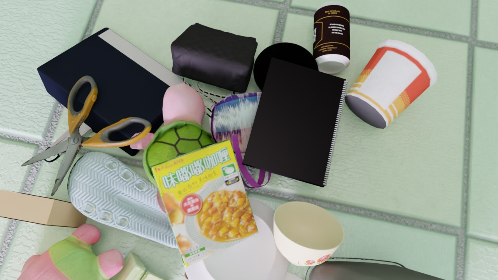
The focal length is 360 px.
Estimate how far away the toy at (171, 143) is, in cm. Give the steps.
Endpoints: (131, 148), (201, 96)
True size ≈ 15.4 cm
Size in the image = sqrt((201 - 131)^2 + (148 - 96)^2) = 87 px
Depth = focal length * true size / size in the image = 360 * 15.4 / 87 = 63.7 cm
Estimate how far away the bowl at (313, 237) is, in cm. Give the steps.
Endpoints: (273, 233), (344, 233)
True size ≈ 12.0 cm
Size in the image = 344 - 273 = 71 px
Depth = focal length * true size / size in the image = 360 * 12.0 / 71 = 60.8 cm
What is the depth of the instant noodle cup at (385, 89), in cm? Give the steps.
Endpoints: (355, 114), (419, 50)
True size ≈ 16.8 cm
Size in the image = sqrt((419 - 355)^2 + (114 - 50)^2) = 91 px
Depth = focal length * true size / size in the image = 360 * 16.8 / 91 = 66.5 cm
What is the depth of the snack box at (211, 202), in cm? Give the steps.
Endpoints: (189, 153), (223, 249)
True size ≈ 16.5 cm
Size in the image = sqrt((223 - 189)^2 + (249 - 153)^2) = 102 px
Depth = focal length * true size / size in the image = 360 * 16.5 / 102 = 58.2 cm
